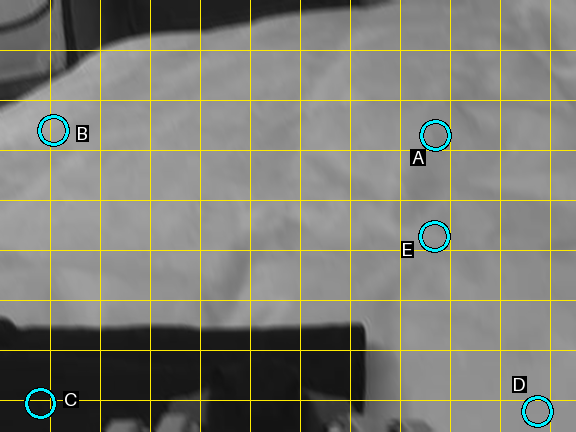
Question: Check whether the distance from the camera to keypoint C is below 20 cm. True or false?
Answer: false

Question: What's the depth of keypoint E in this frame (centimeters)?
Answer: 42.7

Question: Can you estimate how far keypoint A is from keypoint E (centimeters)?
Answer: 17.5

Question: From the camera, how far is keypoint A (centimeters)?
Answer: 57.4

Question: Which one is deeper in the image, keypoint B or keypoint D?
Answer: keypoint B

